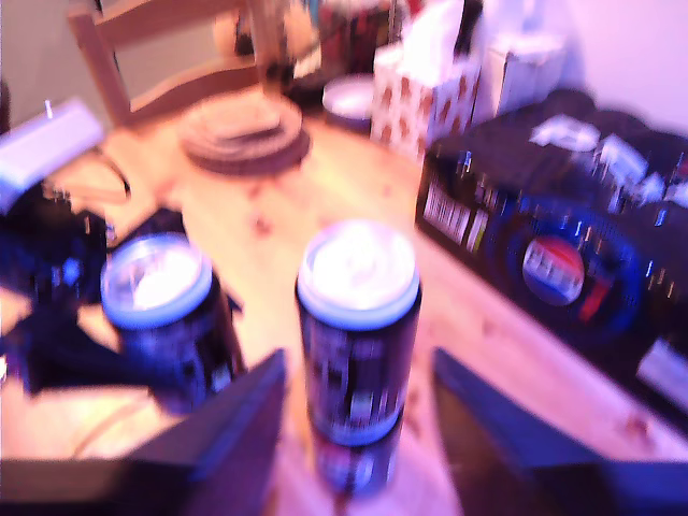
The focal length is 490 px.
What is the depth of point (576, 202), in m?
0.441
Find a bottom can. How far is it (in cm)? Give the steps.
Location: (355, 470)
Edges: (315, 460), (395, 452)
Apparent size = √((395 - 315)² + (460 - 452)²) = 80 px
Actual size ≈ 5.7 cm
Depth = focal length · actual size / apparent size = 490 · 5.7 / 80 = 34.9 cm
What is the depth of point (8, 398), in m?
0.433
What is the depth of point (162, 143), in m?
0.744
